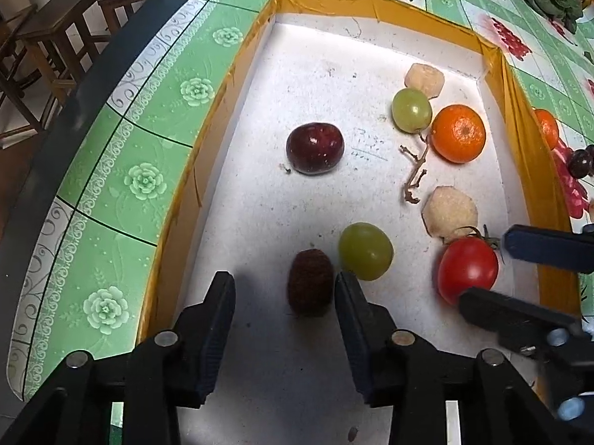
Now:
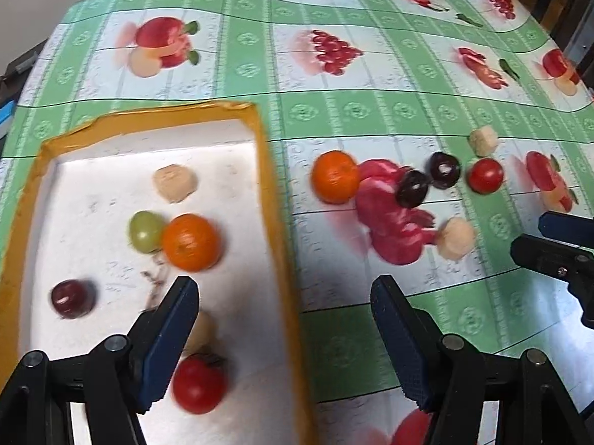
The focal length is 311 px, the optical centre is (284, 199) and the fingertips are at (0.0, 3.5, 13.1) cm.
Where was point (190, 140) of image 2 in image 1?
[430, 55]
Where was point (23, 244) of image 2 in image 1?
[243, 75]
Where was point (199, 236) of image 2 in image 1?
[478, 130]
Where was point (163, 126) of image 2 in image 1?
[417, 29]
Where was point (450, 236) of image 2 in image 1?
out of view
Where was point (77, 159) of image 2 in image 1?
[304, 25]
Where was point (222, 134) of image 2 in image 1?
[459, 61]
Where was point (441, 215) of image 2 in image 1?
[590, 193]
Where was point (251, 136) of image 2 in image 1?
[479, 74]
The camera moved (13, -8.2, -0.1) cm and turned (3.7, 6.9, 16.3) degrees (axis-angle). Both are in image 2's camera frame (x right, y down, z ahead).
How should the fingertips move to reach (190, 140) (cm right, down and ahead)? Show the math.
In image 1: (430, 55)
Lens distortion: too large to triangulate
Depth ≈ 23.1 cm
Right of the camera ≈ -7.2 cm
Down from the camera ≈ -4.6 cm
Offset = (right, down, depth) - fingertips = (-7.2, -4.6, 23.1) - (0.0, 3.5, 13.1) = (-7.2, -8.1, 10.0) cm
Would the fingertips close on that exact spot? no
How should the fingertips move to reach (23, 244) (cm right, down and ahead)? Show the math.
In image 1: (243, 75)
Lens distortion: too large to triangulate
Depth ≈ 16.5 cm
Right of the camera ≈ -19.0 cm
Down from the camera ≈ 3.3 cm
Offset = (right, down, depth) - fingertips = (-19.0, 3.3, 16.5) - (0.0, 3.5, 13.1) = (-19.0, -0.2, 3.4) cm
Would the fingertips close on that exact spot? no
